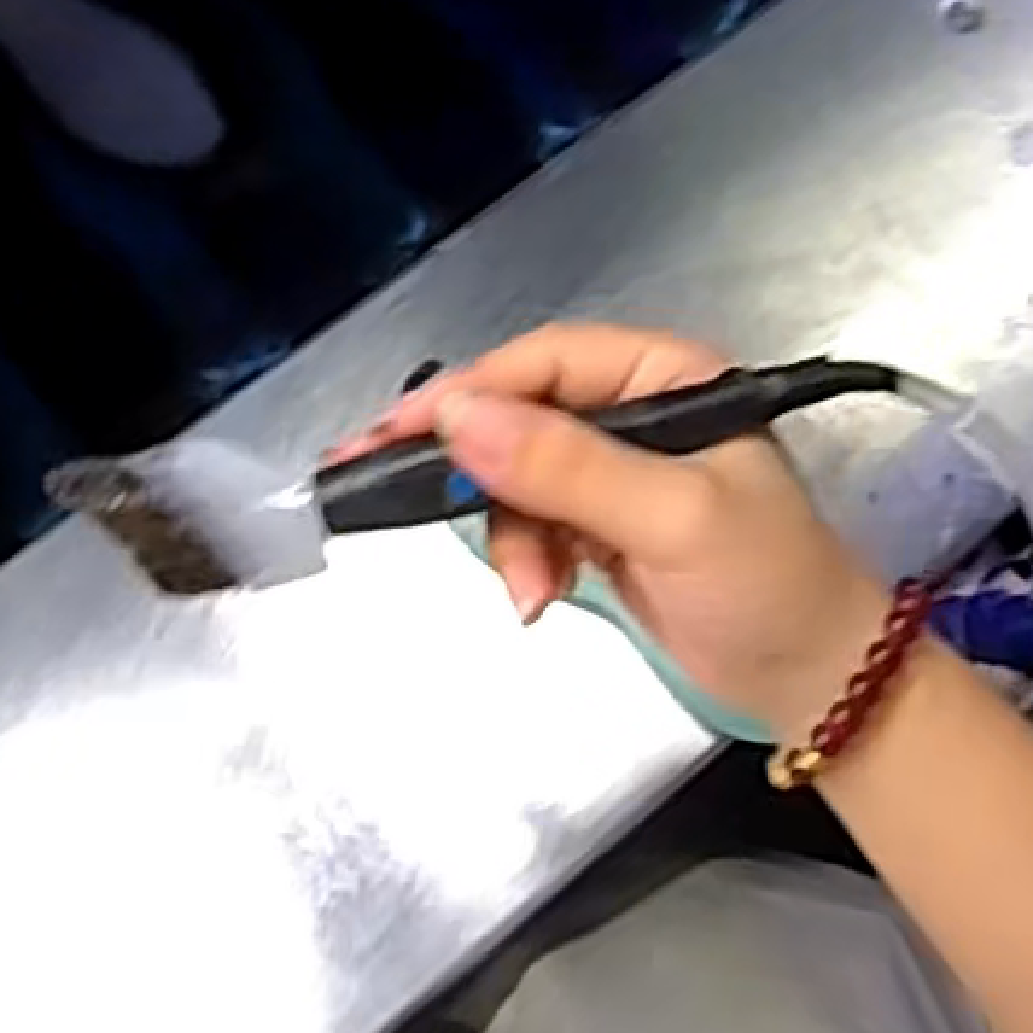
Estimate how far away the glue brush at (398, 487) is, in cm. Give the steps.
Edge pixels: (54, 503), (902, 391)
Physical size across the view ≈ 18.6 cm
Size in pixels = √((902 − 54)² + (503 − 391)²) = 855 px
Focal length ≈ 1500 px
Depth = focal length × physical size ÷ size in pixels = 1500 × 18.6 ÷ 855 = 32.6 cm
